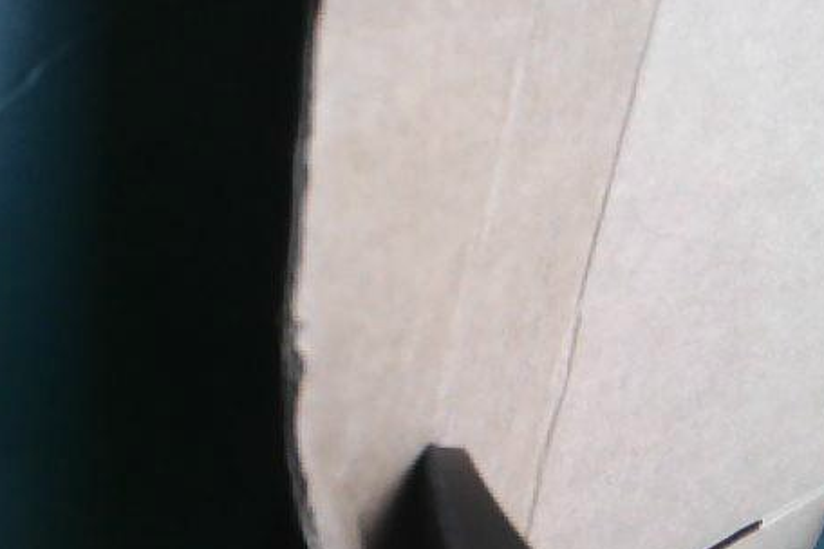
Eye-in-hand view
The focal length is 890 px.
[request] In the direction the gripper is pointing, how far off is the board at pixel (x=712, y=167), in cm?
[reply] about 5.3 cm
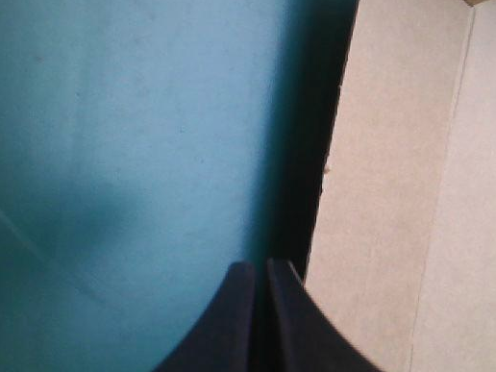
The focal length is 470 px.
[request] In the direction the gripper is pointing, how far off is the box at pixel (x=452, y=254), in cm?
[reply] about 13.8 cm
